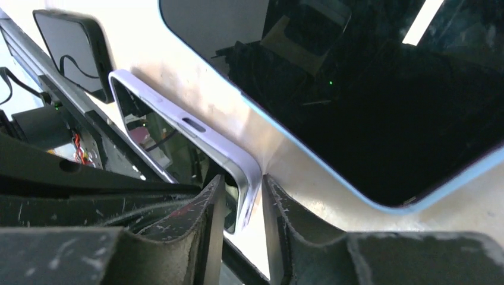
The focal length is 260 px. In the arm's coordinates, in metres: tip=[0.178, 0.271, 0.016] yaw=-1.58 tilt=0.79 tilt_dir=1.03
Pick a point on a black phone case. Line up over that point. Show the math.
Black phone case: at (91, 28)
Where the gripper would land: (245, 179)
Gap right in the image ≈ -0.174 m
Gap up in the image ≈ 0.071 m
Image right, in the arm's axes = (cos(yaw), sin(yaw)) = (cos(-1.58), sin(-1.58)) = (-0.009, -1.000)
Image up, in the arm's axes = (-sin(yaw), cos(yaw)) = (1.000, -0.009)
Move = gap right × image right + gap up × image up = -0.174 × (-0.009, -1.000) + 0.071 × (1.000, -0.009) = (0.073, 0.173) m
New position = tip + move = (0.178, 0.271) + (0.073, 0.173) = (0.251, 0.444) m
Length of the move = √(0.073² + 0.173²) = 0.188 m
Lined up before moving (within 0.02 m)? 0.188 ≥ 0.02, so no
